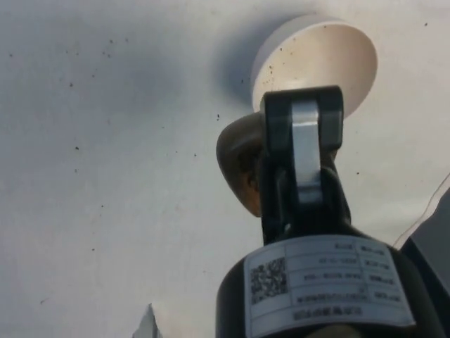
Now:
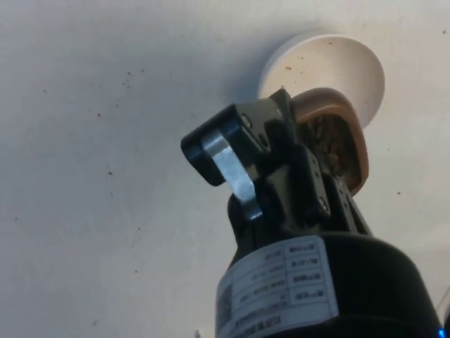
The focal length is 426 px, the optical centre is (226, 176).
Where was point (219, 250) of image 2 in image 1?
[184, 227]
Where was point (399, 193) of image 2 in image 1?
[358, 173]
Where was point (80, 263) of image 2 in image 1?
[32, 241]
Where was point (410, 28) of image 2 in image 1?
[398, 18]
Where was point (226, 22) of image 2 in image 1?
out of view
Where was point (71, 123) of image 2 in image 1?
[37, 93]
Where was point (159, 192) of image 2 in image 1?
[128, 169]
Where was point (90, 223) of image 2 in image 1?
[48, 201]
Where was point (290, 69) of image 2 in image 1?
[282, 50]
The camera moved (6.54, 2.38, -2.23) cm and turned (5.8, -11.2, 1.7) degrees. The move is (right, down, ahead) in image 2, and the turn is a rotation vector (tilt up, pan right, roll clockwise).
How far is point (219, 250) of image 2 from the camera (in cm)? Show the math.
In image 1: (184, 227)
Lens distortion: small
With the camera's turn undone = (184, 227) rotated by (-5.8, 11.2, -1.7) degrees = (270, 272)
Disparity in x = 270 - 219 = 51 px
Pixels from centre = 270 - 226 = 44 px
Depth = (focal length × move right - pixels from centre × move ahead) / disparity = (426 × 6.54 - 44 × (-2.23)) / 51 = (2786.04 - (-98.12)) / 51 = 2884.16 / 51 = 56.6 cm
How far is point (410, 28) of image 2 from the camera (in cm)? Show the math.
In image 1: (398, 18)
Lens distortion: small
With the camera's turn undone = (398, 18) rotated by (-5.8, 11.2, -1.7) degrees = (492, 45)
Disparity in x = 492 - 410 = 82 px
Pixels from centre = 492 - 226 = 266 px
Depth = (focal length × move right - pixels from centre × move ahead) / disparity = (426 × 6.54 - 266 × (-2.23)) / 82 = (2786.04 - (-593.18)) / 82 = 3379.22 / 82 = 41.2 cm
